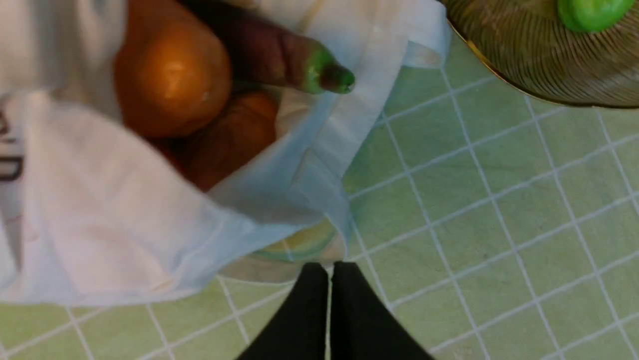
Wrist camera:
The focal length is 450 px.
Operator: What's the depth of the surface at (525, 106) in this frame?
Robot: Approx. 32.3 cm.
Operator: Who's farther from the camera here, the surface at (224, 106) or the surface at (35, 173)?
Robot: The surface at (224, 106).
Operator: what depth is the surface at (357, 286) at
Robot: Approx. 10.1 cm.
